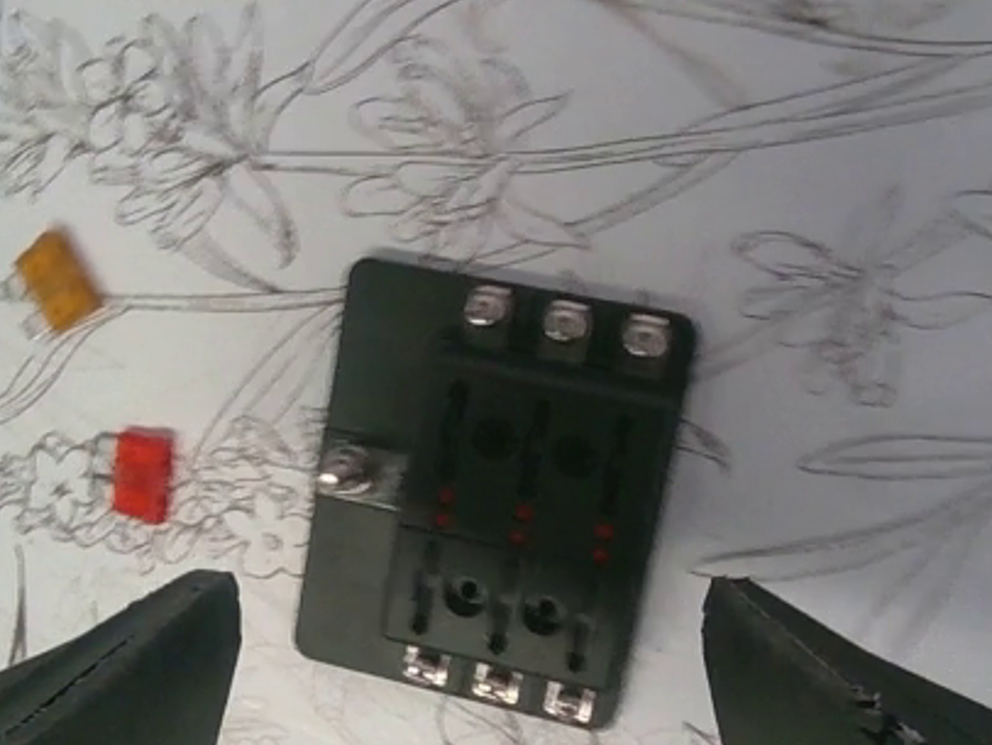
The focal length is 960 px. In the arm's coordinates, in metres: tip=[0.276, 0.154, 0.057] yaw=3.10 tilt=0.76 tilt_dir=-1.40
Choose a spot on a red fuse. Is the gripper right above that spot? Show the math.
Red fuse: pixel (142, 450)
Going straight down, the gripper lands at: (485, 556)
Offset right in the picture ≈ -0.080 m
Offset up in the picture ≈ 0.017 m
Picture right, in the arm's axes = (cos(yaw), sin(yaw)) = (cos(3.10), sin(3.10)) = (-0.999, 0.042)
Picture up, in the arm's axes = (-sin(yaw), cos(yaw)) = (-0.042, -0.999)
Move = offset right × picture right + offset up × picture up = -0.080 × (-0.999, 0.042) + 0.017 × (-0.042, -0.999) = (0.079, -0.020) m
Goal = tip + move = (0.276, 0.154) + (0.079, -0.020) = (0.355, 0.134) m
Length of the move = √(0.079² + (-0.020)²) = 0.081 m
Lined up (within 0.02 m)? 0.081 ≥ 0.02, so no
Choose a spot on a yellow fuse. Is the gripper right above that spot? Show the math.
Yellow fuse: pixel (54, 279)
Going straight down, the gripper lands at: (485, 556)
Offset right in the picture ≈ -0.098 m
Offset up in the picture ≈ 0.054 m
Picture right, in the arm's axes = (cos(yaw), sin(yaw)) = (cos(3.10), sin(3.10)) = (-0.999, 0.042)
Picture up, in the arm's axes = (-sin(yaw), cos(yaw)) = (-0.042, -0.999)
Move = offset right × picture right + offset up × picture up = -0.098 × (-0.999, 0.042) + 0.054 × (-0.042, -0.999) = (0.096, -0.058) m
Goal = tip + move = (0.276, 0.154) + (0.096, -0.058) = (0.372, 0.096) m
Length of the move = √(0.096² + (-0.058)²) = 0.112 m
Lined up (within 0.02 m)? 0.112 ≥ 0.02, so no
